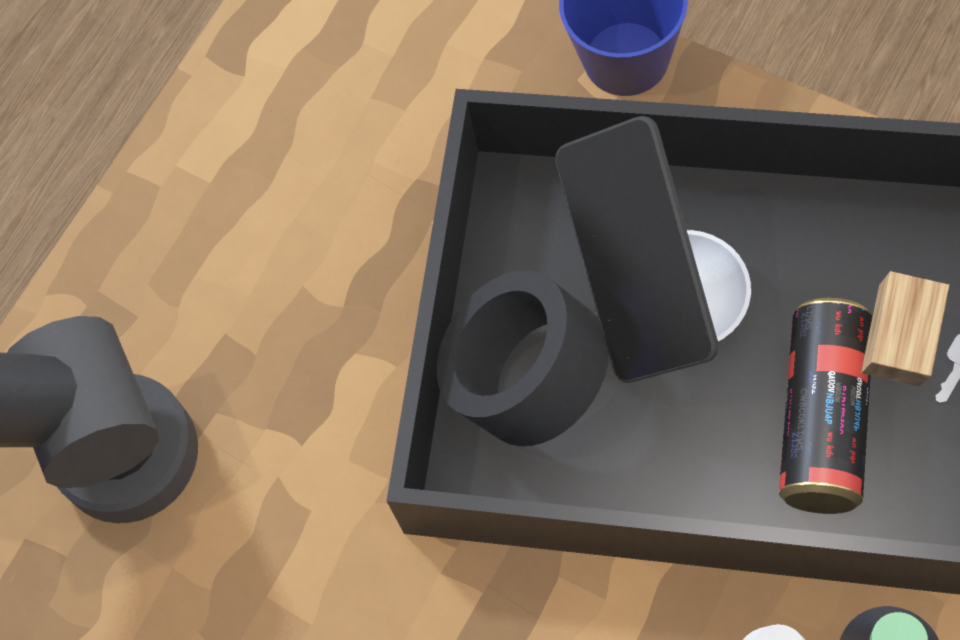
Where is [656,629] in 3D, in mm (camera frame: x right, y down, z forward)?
(114, 200, 1116)

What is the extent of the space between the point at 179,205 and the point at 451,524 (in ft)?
1.102

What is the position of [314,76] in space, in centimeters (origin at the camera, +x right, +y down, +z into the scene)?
(-12.5, -18.4, 130.7)

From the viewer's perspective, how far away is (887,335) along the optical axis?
3.559 ft

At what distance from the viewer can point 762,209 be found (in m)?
1.221

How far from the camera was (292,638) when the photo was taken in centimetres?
113.9

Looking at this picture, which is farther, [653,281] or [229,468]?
[229,468]

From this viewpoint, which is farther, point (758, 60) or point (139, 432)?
point (758, 60)

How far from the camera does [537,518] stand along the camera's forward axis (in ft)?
3.538

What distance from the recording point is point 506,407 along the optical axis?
1.097m

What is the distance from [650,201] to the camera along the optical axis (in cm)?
109.5

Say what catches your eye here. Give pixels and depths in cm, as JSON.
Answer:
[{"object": "can", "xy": [826, 407], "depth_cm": 110.3}, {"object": "block", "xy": [905, 329], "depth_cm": 108.5}]

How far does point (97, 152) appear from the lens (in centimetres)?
236.6

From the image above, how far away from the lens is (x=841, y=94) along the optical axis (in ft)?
7.471

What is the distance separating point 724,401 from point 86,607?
451mm

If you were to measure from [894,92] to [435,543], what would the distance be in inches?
52.43

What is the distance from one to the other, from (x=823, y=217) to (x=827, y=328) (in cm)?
11.9

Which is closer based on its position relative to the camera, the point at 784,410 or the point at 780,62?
the point at 784,410
